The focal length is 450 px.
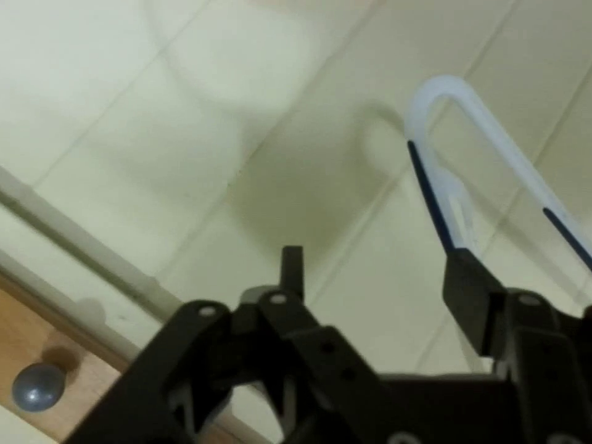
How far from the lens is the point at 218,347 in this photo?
111 mm

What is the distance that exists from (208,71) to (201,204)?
8.5cm

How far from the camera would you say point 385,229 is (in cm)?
30.3

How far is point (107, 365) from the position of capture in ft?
0.689

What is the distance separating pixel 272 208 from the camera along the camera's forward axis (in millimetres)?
282

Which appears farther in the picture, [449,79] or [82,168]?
[449,79]

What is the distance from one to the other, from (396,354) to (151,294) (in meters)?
0.158

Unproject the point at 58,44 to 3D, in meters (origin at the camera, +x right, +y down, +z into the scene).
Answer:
(-0.137, -0.103, 0.260)

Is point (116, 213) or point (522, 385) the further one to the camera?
point (116, 213)

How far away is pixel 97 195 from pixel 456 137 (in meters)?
0.245

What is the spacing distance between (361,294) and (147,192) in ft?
0.480

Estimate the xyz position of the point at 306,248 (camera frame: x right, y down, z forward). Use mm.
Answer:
(7, 17, 285)

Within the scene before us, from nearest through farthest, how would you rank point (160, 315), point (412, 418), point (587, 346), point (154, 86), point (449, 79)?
point (412, 418) → point (587, 346) → point (160, 315) → point (154, 86) → point (449, 79)

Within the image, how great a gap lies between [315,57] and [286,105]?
0.137 feet

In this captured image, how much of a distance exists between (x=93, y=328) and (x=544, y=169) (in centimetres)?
33.0

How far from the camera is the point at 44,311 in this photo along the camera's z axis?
211mm

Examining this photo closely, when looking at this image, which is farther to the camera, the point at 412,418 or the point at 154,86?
the point at 154,86

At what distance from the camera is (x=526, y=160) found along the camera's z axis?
0.345m

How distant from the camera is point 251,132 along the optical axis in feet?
0.937

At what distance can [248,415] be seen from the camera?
9.90 inches

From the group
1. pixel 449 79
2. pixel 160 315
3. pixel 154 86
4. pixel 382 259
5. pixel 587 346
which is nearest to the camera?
pixel 587 346

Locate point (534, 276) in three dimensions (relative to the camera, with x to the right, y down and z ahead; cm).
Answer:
(17.4, 4.0, 33.4)

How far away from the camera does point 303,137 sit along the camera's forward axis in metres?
0.295
